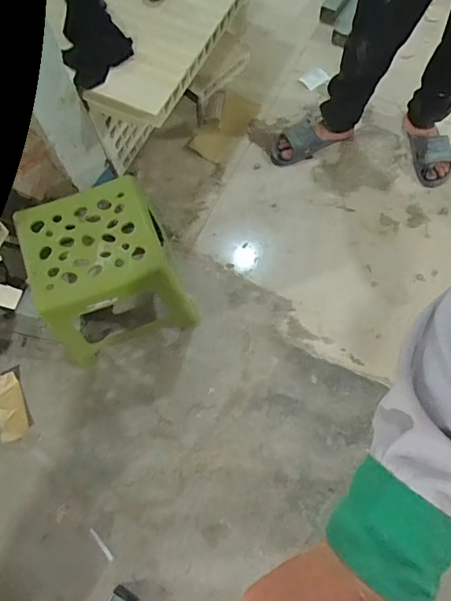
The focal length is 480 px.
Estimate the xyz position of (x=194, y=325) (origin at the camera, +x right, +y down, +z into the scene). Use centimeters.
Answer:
(-7.5, 6.0, 117.4)

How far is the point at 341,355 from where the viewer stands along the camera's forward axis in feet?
3.742

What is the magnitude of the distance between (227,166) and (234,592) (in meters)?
1.029

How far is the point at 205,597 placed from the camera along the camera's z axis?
0.990 m

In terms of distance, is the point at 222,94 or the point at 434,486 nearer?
the point at 434,486

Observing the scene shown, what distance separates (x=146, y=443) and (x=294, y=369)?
1.239ft

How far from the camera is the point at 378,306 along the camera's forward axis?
46.41 inches

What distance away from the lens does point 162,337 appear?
1174 millimetres

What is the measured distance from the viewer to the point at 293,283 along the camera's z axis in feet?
3.966

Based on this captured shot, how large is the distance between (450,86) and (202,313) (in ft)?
2.731

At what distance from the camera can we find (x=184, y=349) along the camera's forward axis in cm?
116.6

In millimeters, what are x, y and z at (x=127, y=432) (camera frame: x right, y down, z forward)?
(-228, 305, 1115)

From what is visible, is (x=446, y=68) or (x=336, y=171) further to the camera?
(x=336, y=171)

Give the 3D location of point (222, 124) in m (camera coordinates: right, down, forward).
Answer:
(-0.009, -0.501, 1.361)

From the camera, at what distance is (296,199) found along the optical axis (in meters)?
1.291

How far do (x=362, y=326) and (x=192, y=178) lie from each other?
1.993 ft

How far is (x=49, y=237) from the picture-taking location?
3.113 feet

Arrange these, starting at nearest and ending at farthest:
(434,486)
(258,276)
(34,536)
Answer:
1. (434,486)
2. (34,536)
3. (258,276)

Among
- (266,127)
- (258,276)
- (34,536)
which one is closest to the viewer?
(34,536)

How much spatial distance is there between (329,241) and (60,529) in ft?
3.041

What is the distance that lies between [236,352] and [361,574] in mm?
894

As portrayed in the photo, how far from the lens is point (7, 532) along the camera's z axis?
1.022 m
